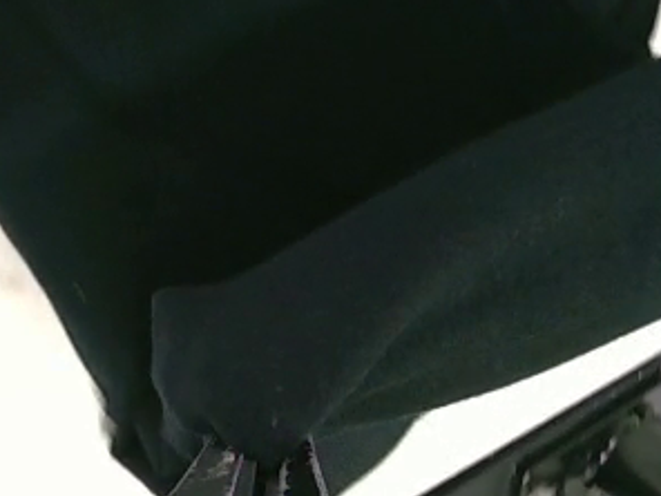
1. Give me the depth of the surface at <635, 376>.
21.8 inches
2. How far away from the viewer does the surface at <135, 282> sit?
9.8 inches
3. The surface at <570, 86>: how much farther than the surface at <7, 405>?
3.5 inches
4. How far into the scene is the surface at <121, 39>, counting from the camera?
8.6 inches
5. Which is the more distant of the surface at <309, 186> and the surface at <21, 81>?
the surface at <309, 186>
